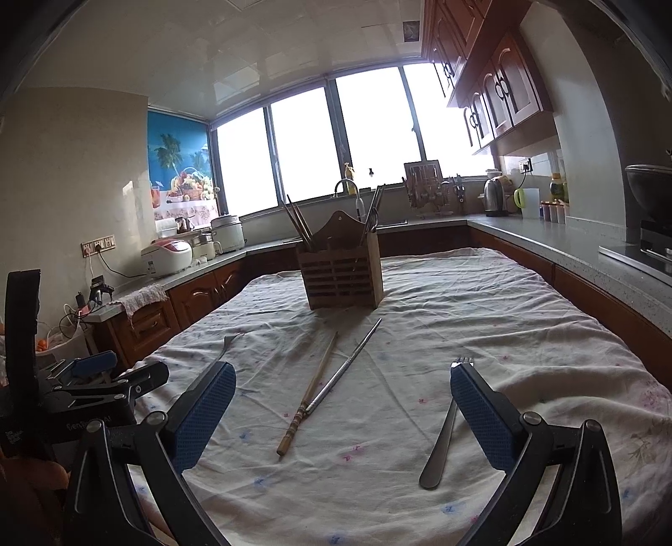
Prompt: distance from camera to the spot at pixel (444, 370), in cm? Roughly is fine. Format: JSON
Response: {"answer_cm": 26}

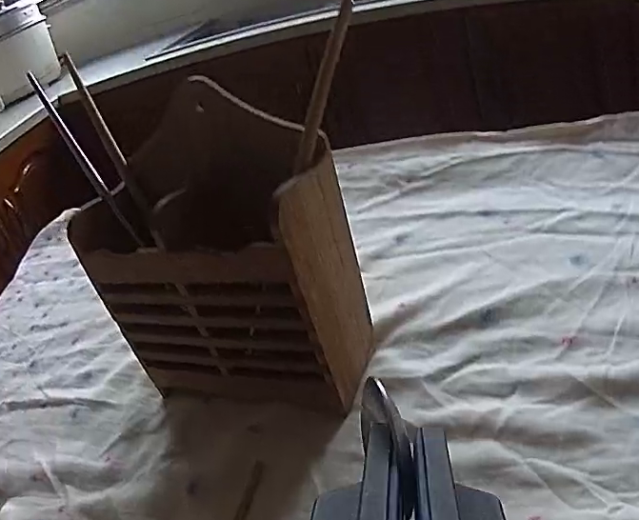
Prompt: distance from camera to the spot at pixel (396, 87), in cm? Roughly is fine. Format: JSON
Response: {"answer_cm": 127}

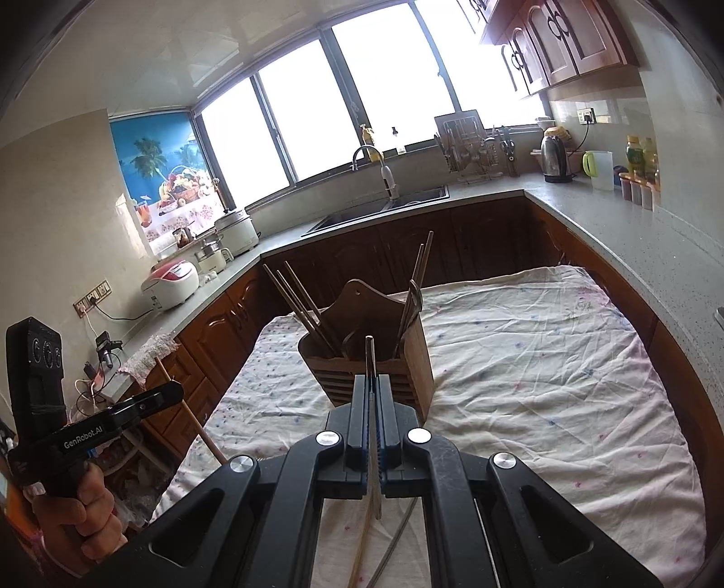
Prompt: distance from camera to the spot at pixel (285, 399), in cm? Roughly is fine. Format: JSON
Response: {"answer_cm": 47}

